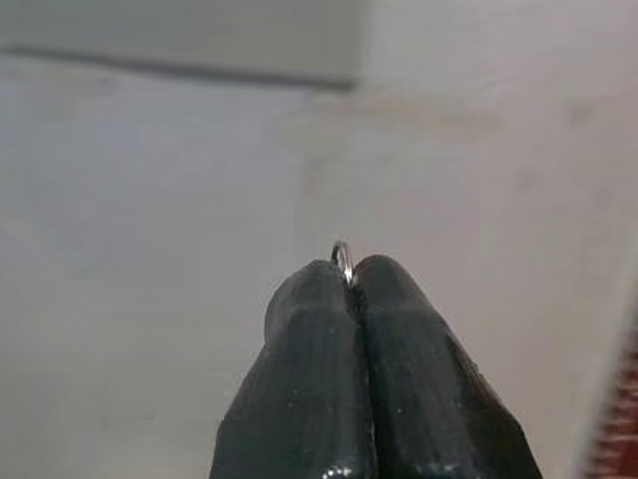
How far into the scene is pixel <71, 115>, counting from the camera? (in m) around 0.482 m
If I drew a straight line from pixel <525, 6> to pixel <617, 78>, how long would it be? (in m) around 0.086 m
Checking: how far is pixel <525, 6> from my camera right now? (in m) around 0.424 m
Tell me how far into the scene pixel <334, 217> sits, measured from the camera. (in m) around 0.498 m
